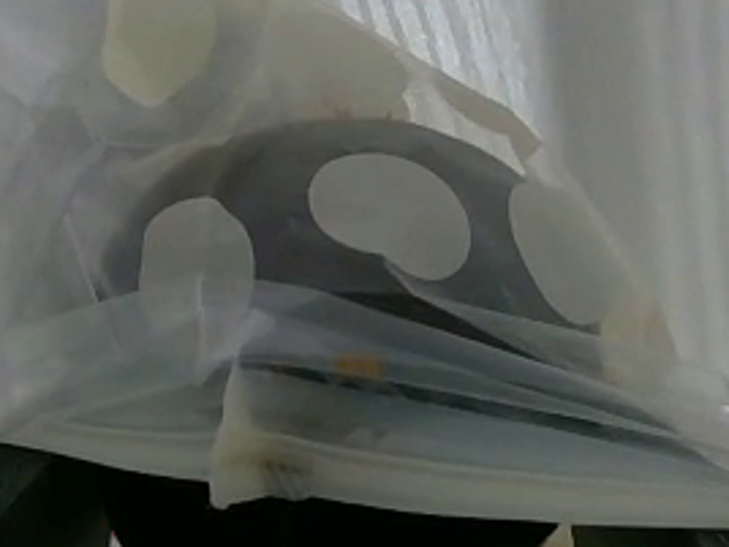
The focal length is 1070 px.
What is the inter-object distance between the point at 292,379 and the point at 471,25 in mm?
79

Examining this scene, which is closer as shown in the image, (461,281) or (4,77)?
(461,281)

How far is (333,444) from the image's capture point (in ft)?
0.32

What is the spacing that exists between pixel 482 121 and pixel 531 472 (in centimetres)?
7.4

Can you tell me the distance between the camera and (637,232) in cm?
17.7

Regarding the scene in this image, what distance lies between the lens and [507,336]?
0.360ft

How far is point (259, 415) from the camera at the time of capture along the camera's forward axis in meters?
0.10

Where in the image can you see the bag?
(72, 344)

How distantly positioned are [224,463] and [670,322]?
108mm

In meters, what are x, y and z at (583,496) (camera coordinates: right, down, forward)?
(0.019, 0.019, 0.093)

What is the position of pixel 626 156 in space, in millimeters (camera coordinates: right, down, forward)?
(42, -19, 173)

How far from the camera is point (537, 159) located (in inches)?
6.48

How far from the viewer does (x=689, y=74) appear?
0.17 metres

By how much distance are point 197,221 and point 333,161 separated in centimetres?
1.7

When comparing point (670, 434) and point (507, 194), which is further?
point (507, 194)

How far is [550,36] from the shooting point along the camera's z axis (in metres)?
0.16

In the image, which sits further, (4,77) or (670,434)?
(4,77)

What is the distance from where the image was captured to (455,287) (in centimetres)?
11.4
